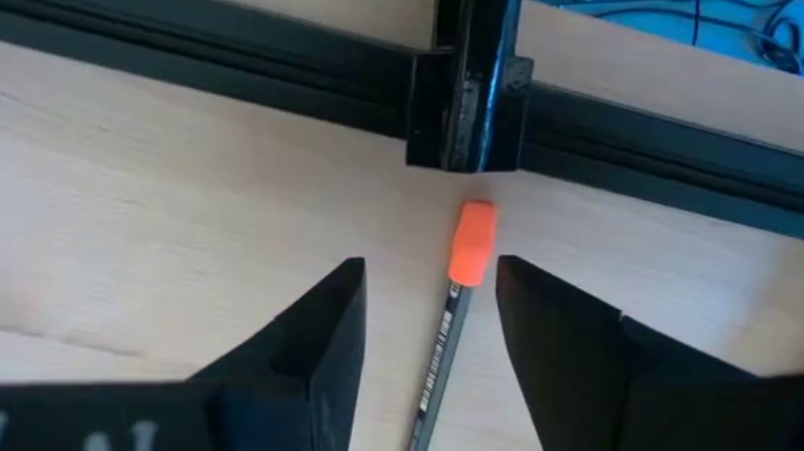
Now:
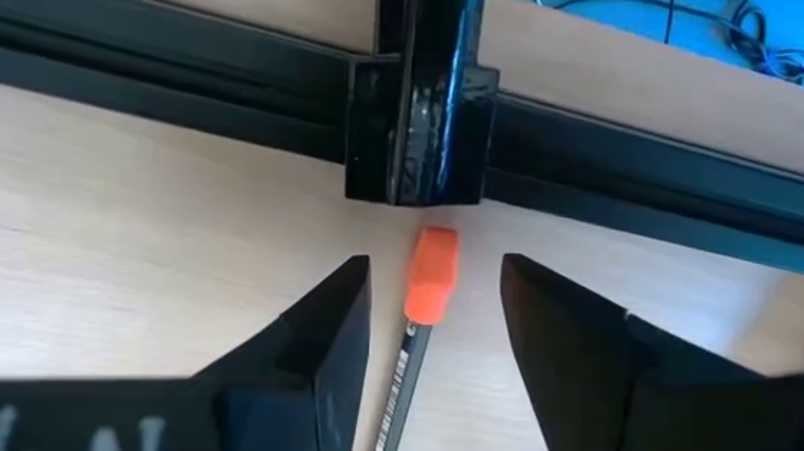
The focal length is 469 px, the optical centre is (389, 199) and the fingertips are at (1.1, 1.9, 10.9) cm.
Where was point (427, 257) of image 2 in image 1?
[468, 226]
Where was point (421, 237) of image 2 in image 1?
[464, 207]
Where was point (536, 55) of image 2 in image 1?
[564, 50]
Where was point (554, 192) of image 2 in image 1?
[583, 165]
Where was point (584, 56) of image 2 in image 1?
[605, 51]
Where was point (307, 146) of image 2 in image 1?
[377, 125]
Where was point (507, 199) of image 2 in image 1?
[541, 170]
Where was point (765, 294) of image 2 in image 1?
[773, 264]
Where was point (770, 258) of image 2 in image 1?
[776, 226]
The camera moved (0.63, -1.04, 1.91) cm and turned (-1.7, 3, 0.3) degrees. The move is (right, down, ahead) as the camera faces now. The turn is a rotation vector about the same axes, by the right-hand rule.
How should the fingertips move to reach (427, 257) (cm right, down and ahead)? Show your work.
In image 1: (468, 226)
Lens distortion: small
Without the rotation = (468, 226) rotated by (1.7, -3, -0.3) degrees = (443, 212)
Disparity in y = 212 - 257 = -45 px
Pixels from centre = 212 - 199 = 13 px
Depth = (focal length * move down - pixels from centre * move ahead) / disparity = (469 * (-1.04) - 13 * 1.91) / (-45) = (-487.76 - 24.83) / (-45) = -512.59 / (-45) = 11.4 cm
Right of the camera = (x - centre x) * depth / focal length = (427 - 389) * 11.4 / 469 = 0.9 cm
Down from the camera = (y - centre y) * depth / focal length = (257 - 199) * 11.4 / 469 = 1.4 cm
From the fingertips = (right, down, depth) - fingertips = (0.9, 1.4, 11.4) - (1.1, 1.9, 10.9) = (-0.2, -0.5, 0.5) cm
Would closing now pinch that exact spot? maybe
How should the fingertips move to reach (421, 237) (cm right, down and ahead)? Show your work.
In image 1: (464, 207)
Lens distortion: small
Without the rotation = (464, 207) rotated by (1.7, -3, -0.3) degrees = (439, 193)
Disparity in y = 193 - 237 = -44 px
Pixels from centre = 193 - 199 = -6 px
Depth = (focal length * move down - pixels from centre * move ahead) / disparity = (469 * (-1.04) - (-6) * 1.91) / (-44) = (-487.76 - (-11.46)) / (-44) = -476.3 / (-44) = 10.8 cm
Right of the camera = (x - centre x) * depth / focal length = (421 - 389) * 10.8 / 469 = 0.7 cm
Down from the camera = (y - centre y) * depth / focal length = (237 - 199) * 10.8 / 469 = 0.9 cm
From the fingertips = (right, down, depth) - fingertips = (0.7, 0.9, 10.8) - (1.1, 1.9, 10.9) = (-0.4, -1.0, -0.1) cm
Would closing now pinch that exact spot? yes
